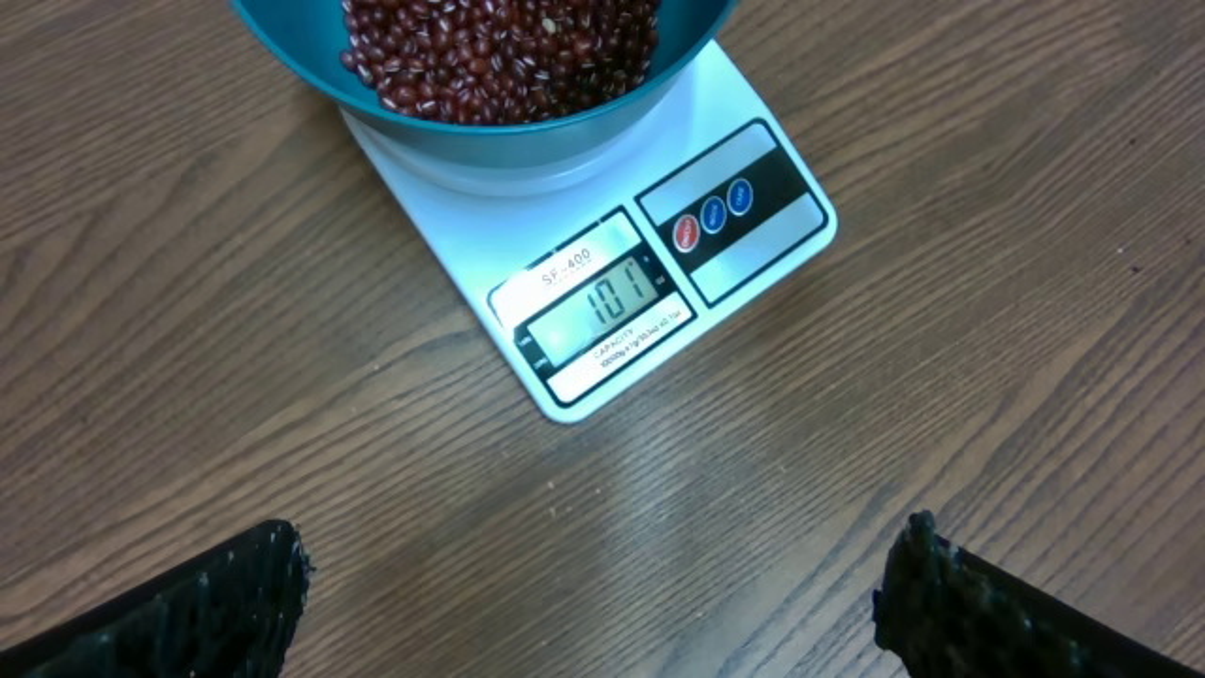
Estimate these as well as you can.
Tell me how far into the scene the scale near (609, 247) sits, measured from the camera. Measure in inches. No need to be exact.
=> It's roughly 10 in from the lens.
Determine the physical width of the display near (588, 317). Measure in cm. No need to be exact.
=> About 2 cm, judging by the image.
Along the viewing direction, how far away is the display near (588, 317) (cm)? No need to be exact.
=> 25 cm.
